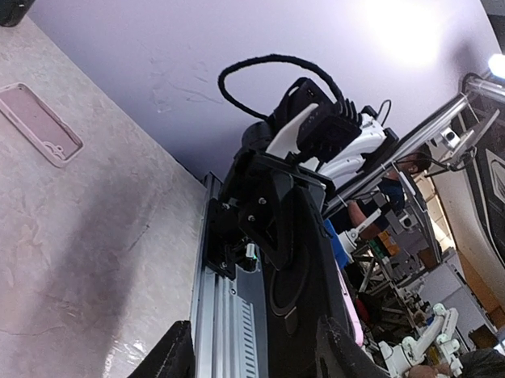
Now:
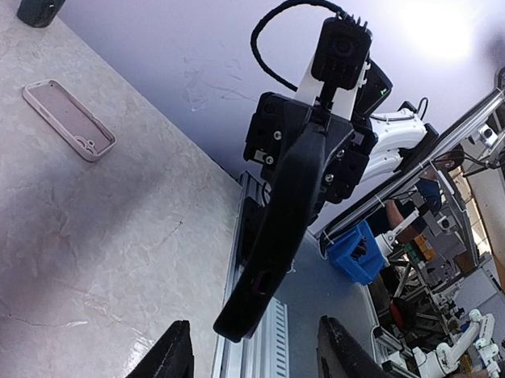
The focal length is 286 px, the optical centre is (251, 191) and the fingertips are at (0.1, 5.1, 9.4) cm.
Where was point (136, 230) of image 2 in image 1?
[105, 236]
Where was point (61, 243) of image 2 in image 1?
[34, 251]
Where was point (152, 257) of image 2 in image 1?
[121, 262]
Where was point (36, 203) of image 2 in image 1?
[8, 211]
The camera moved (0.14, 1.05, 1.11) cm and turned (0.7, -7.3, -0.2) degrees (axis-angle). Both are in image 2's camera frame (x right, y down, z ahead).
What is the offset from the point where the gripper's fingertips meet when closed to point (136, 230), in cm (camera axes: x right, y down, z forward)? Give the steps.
In image 1: (105, 236)
Lens distortion: too large to triangulate
Estimated depth ≈ 32.1 cm
Right of the camera ≈ -13.6 cm
Down from the camera ≈ 4.7 cm
From the fingertips = (right, down, depth) - fingertips = (-13.6, 4.7, 32.1) - (0.1, 5.1, 9.4) = (-13.7, -0.4, 22.7) cm
Between the fingers? no
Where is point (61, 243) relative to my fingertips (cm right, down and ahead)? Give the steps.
In image 1: (34, 251)
Lens distortion: too large to triangulate
Estimated depth ≈ 22.9 cm
Right of the camera ≈ -18.1 cm
Down from the camera ≈ 5.0 cm
From the fingertips = (right, down, depth) - fingertips = (-18.1, 5.0, 22.9) - (0.1, 5.1, 9.4) = (-18.2, -0.1, 13.5) cm
Between the fingers? no
